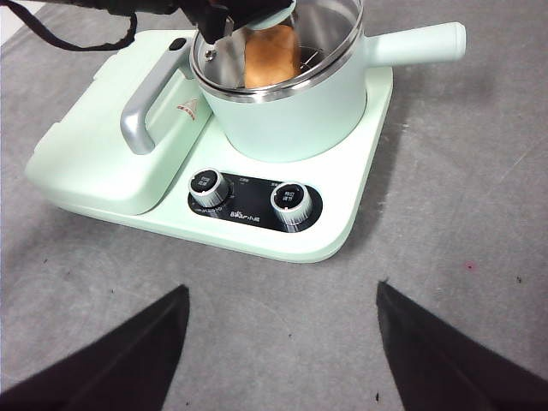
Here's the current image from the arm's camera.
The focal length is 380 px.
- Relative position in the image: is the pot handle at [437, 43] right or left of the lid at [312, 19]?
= right
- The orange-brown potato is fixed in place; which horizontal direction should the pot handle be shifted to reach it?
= left
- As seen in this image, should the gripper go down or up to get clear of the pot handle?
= down
